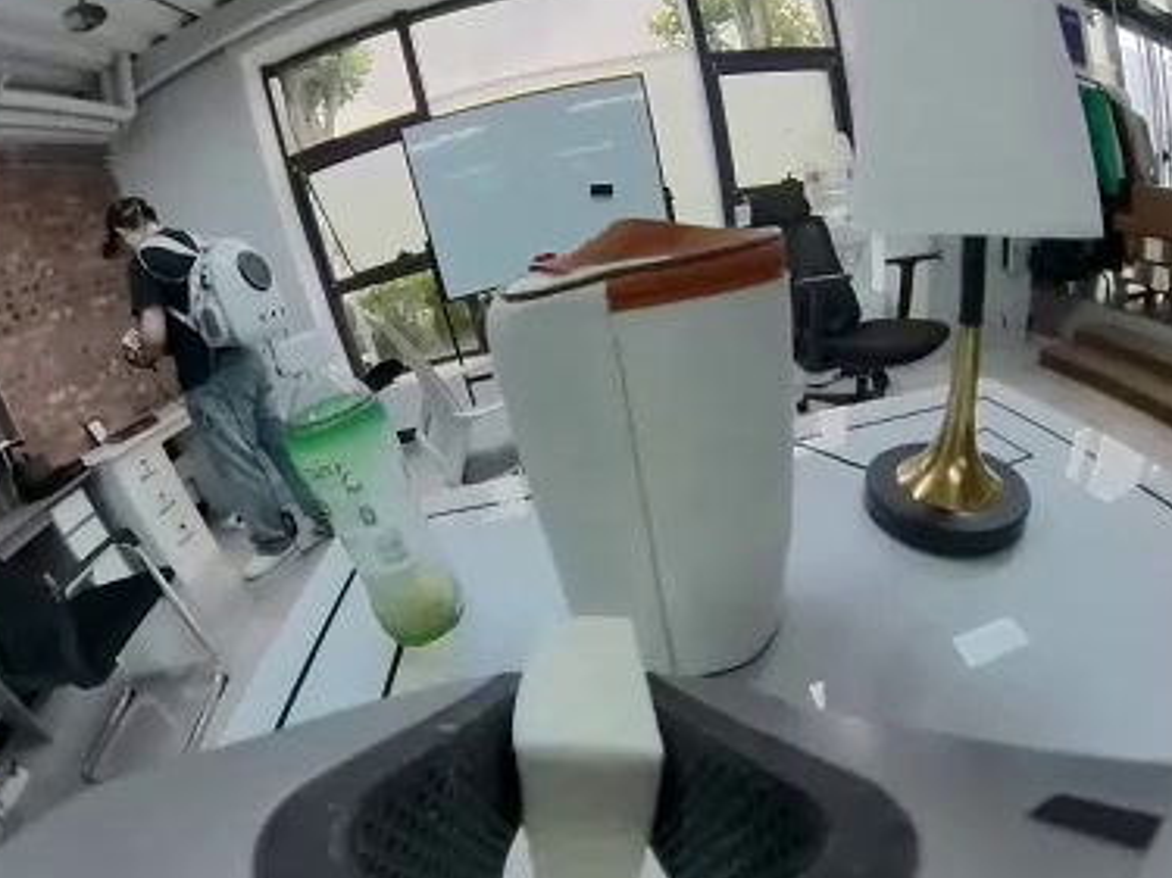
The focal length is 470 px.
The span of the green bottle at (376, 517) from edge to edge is 2.1 inches.
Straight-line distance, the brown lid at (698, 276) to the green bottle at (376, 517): 8.8 inches.
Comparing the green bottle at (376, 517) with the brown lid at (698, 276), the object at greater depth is the green bottle.
